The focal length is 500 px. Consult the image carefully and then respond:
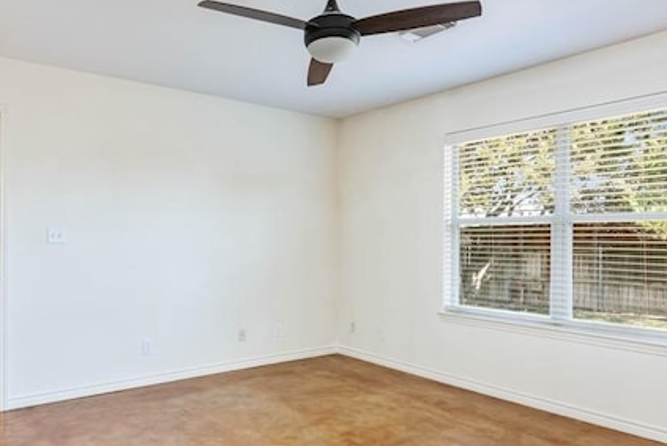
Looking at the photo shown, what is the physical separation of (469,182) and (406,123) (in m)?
0.87

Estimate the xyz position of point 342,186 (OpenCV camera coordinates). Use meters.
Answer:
(0.08, -0.38, 5.51)

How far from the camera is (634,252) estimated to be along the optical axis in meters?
3.47

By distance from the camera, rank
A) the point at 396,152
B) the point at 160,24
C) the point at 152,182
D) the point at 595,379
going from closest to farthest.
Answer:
the point at 160,24 < the point at 595,379 < the point at 152,182 < the point at 396,152

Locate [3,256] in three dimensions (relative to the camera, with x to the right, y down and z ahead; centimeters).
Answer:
(-239, 24, 341)

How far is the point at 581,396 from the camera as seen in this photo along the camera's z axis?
11.8 ft

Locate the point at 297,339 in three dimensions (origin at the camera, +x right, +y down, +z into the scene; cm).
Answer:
(-39, 123, 518)

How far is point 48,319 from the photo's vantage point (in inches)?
141

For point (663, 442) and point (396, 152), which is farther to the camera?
point (396, 152)

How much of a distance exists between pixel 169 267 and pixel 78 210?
2.94 feet

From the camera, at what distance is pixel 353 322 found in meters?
5.32

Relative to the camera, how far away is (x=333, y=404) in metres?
3.75

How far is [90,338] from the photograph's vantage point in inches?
149

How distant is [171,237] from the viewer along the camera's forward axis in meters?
4.29

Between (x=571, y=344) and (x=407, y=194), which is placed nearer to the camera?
(x=571, y=344)

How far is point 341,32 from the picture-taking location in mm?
2354

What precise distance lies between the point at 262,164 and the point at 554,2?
9.38 ft

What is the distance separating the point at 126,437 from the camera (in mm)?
2966

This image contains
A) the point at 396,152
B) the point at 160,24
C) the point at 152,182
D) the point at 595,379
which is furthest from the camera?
the point at 396,152

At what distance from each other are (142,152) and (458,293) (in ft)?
9.78

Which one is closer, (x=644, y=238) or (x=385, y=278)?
(x=644, y=238)

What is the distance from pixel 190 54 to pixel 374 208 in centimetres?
240

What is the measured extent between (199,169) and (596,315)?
11.0 feet
